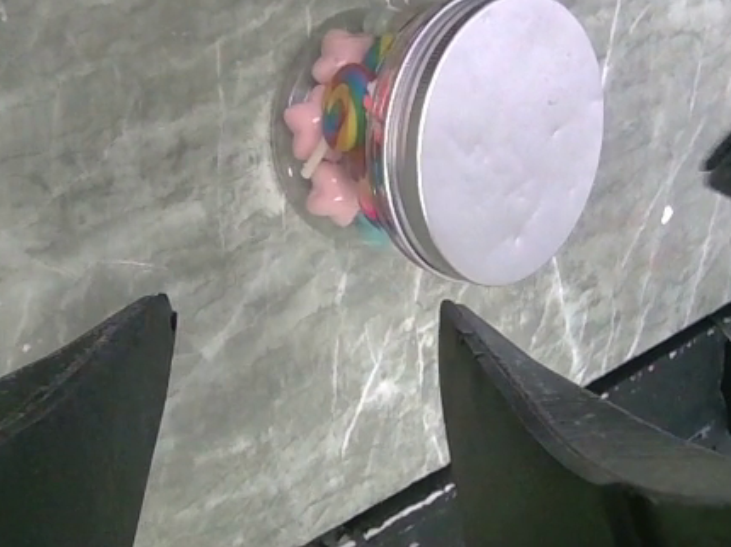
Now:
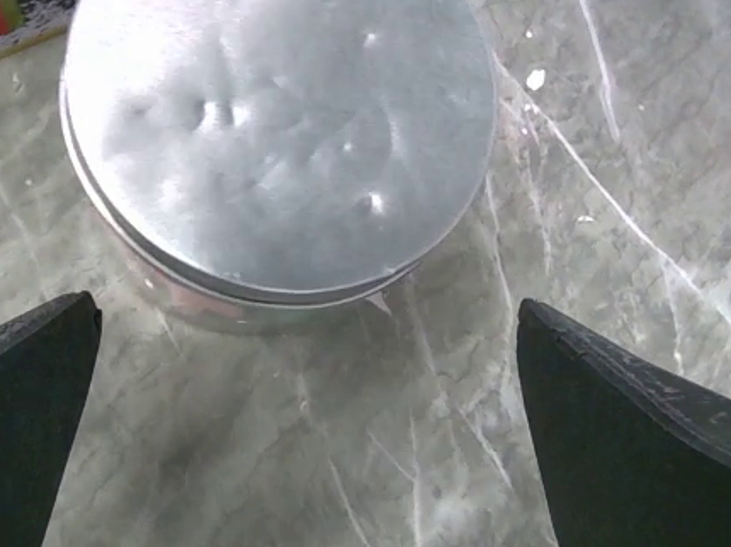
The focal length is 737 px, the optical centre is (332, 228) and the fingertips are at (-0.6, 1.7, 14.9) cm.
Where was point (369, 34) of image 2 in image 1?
[555, 133]
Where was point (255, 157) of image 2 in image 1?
[483, 187]
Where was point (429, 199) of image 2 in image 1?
[537, 249]
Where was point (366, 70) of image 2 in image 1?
[546, 156]
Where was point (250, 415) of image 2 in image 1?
[307, 290]
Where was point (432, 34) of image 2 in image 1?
[581, 146]
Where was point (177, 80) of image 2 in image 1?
[471, 124]
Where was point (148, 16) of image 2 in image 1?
[475, 75]
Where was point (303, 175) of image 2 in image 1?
[497, 208]
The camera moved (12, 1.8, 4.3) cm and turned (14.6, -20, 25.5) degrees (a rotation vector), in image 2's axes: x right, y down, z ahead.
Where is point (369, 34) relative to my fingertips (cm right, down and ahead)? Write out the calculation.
In image 1: (555, 133)
Lens distortion: small
Corrected for the turn = (555, 133) rotated by (-14.6, 20, -25.5) degrees = (833, 153)
Shift in x = 833 - 369 = 464 px
Pixels from centre = 833 - 332 = 501 px
Depth = (focal length * move right - pixels from centre * move ahead) / shift = (737 * 12 - 501 * 4.3) / 464 = (8844 - 2154.3) / 464 = 6689.7 / 464 = 14.4 cm
Right of the camera = (x - centre x) * depth / focal length = (369 - 332) * 14.4 / 737 = 0.7 cm
Down from the camera = (y - centre y) * depth / focal length = (34 - 228) * 14.4 / 737 = -3.8 cm
From the fingertips = (right, down, depth) - fingertips = (0.7, -3.8, 14.4) - (-0.6, 1.7, 14.9) = (1.3, -5.5, -0.5) cm
Between the fingers? no
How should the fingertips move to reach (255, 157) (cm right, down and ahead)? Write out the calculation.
In image 1: (483, 187)
Lens distortion: small
Corrected for the turn = (483, 187) rotated by (-14.6, 20, -25.5) degrees = (784, 246)
Shift in x = 784 - 255 = 529 px
Pixels from centre = 784 - 332 = 452 px
Depth = (focal length * move right - pixels from centre * move ahead) / shift = (737 * 12 - 452 * 4.3) / 529 = (8844 - 1943.6) / 529 = 6900.4 / 529 = 13.0 cm
Right of the camera = (x - centre x) * depth / focal length = (255 - 332) * 13.0 / 737 = -1.4 cm
Down from the camera = (y - centre y) * depth / focal length = (157 - 228) * 13.0 / 737 = -1.3 cm
From the fingertips = (right, down, depth) - fingertips = (-1.4, -1.3, 13.0) - (-0.6, 1.7, 14.9) = (-0.8, -3.0, -1.9) cm
Between the fingers? no
